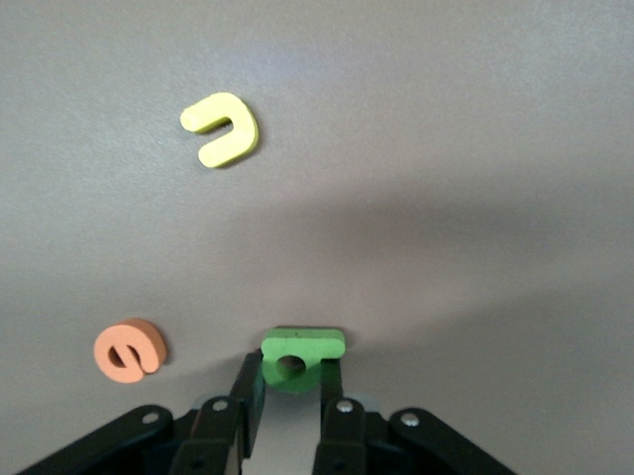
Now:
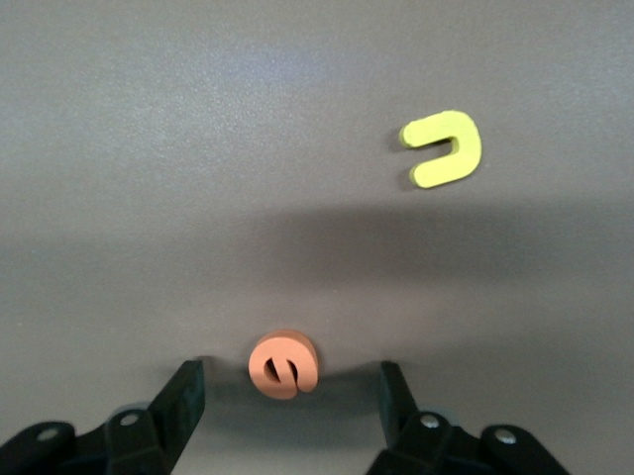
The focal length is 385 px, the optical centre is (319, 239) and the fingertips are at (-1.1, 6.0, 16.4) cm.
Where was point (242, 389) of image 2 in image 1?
[92, 377]
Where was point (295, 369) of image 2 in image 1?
[136, 353]
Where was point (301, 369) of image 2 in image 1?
[142, 352]
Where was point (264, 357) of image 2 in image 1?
[107, 346]
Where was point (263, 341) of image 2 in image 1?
[103, 331]
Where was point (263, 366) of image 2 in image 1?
[107, 354]
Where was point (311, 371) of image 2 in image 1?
[151, 353]
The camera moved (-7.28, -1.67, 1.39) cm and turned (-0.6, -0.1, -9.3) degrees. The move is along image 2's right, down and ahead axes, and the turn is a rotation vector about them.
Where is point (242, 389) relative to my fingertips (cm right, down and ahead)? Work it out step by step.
Match in image 1: (92, 377)
Lens distortion: small
Without the rotation = (92, 377) rotated by (0.6, 0.1, 9.3) degrees = (75, 334)
Disparity in x = 75 - 242 = -167 px
Pixels from centre = 75 - 319 = -244 px
Depth = (focal length · move right - pixels from centre · move ahead) / disparity = (385 · (-7.28) - (-244) · 1.39) / (-167) = (-2802.8 - (-339.16)) / (-167) = -2463.64 / (-167) = 14.8 cm
Right of the camera = (x - centre x) · depth / focal length = (242 - 319) · 14.8 / 385 = -3.0 cm
Down from the camera = (y - centre y) · depth / focal length = (389 - 239) · 14.8 / 385 = 5.8 cm
From the fingertips = (right, down, depth) - fingertips = (-3.0, 5.8, 14.8) - (-1.1, 6.0, 16.4) = (-1.9, -0.2, -1.6) cm
Between the fingers? yes
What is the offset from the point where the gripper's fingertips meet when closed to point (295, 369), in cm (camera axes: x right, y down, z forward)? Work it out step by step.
Match in image 1: (136, 353)
Lens distortion: small
Without the rotation = (136, 353) rotated by (0.6, 0.1, 9.3) degrees = (122, 318)
Disparity in x = 122 - 295 = -173 px
Pixels from centre = 122 - 319 = -197 px
Depth = (focal length · move right - pixels from centre · move ahead) / disparity = (385 · (-7.28) - (-197) · 1.39) / (-173) = (-2802.8 - (-273.83)) / (-173) = -2528.97 / (-173) = 14.6 cm
Right of the camera = (x - centre x) · depth / focal length = (295 - 319) · 14.6 / 385 = -0.9 cm
Down from the camera = (y - centre y) · depth / focal length = (369 - 239) · 14.6 / 385 = 4.9 cm
From the fingertips = (right, down, depth) - fingertips = (-0.9, 4.9, 14.6) - (-1.1, 6.0, 16.4) = (0.2, -1.1, -1.8) cm
Between the fingers? maybe
